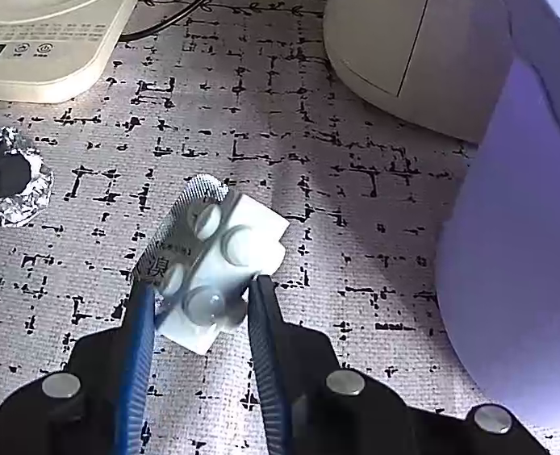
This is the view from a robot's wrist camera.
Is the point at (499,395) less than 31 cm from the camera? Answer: Yep.
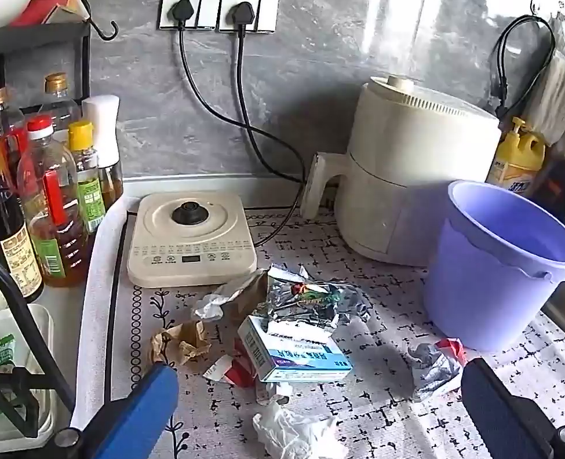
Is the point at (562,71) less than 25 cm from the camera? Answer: Nope.
